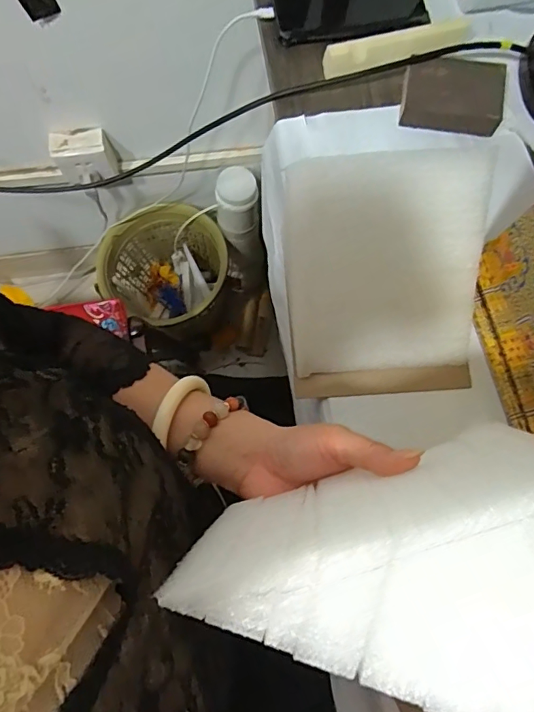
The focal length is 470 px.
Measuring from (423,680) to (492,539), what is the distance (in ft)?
0.199

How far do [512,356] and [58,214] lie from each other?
2.815ft

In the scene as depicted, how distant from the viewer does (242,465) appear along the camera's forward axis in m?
0.342

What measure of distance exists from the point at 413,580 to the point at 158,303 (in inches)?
39.53

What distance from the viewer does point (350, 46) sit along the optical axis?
18.87 inches

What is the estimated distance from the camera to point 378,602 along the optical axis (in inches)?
7.32

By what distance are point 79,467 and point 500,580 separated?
199mm

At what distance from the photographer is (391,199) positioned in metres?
0.376

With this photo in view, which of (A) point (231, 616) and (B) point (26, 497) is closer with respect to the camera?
(A) point (231, 616)

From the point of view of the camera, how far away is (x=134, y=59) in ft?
2.062

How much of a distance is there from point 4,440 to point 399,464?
8.03 inches

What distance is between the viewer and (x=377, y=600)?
0.186m

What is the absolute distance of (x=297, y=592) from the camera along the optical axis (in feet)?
0.616

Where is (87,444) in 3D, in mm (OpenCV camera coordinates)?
(-96, 47, 253)

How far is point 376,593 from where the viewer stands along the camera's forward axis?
186 millimetres

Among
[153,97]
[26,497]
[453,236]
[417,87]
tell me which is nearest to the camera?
[26,497]

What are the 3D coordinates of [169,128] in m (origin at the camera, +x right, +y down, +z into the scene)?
(-0.158, -0.369, 0.754)

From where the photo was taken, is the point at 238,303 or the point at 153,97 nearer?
the point at 153,97

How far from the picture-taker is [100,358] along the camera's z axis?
38.0 centimetres

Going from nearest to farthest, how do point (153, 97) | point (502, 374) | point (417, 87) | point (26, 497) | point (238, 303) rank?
point (26, 497)
point (502, 374)
point (417, 87)
point (153, 97)
point (238, 303)

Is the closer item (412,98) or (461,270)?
(461,270)

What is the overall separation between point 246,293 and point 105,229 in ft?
1.219

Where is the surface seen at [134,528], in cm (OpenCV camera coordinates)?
(-7.2, 9.3, 25.6)
